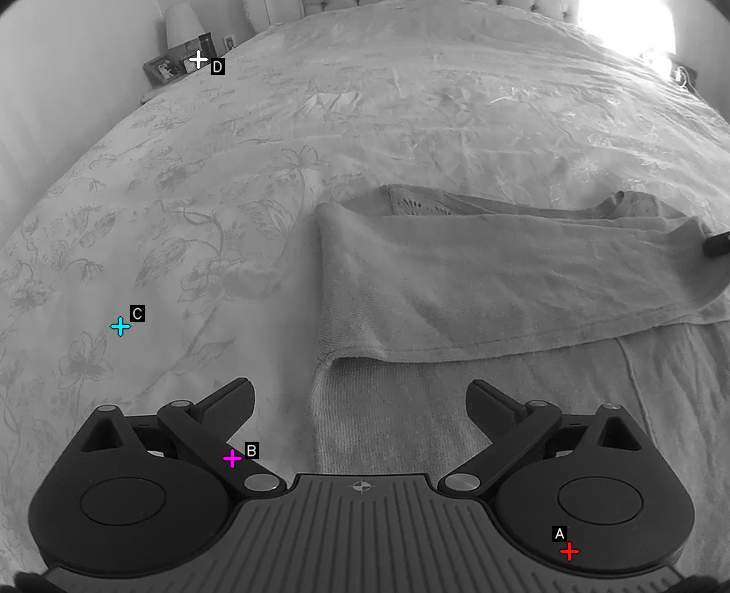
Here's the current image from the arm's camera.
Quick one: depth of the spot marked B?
68mm
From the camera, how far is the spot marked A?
37mm
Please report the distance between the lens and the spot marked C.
234mm
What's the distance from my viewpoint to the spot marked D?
1144mm
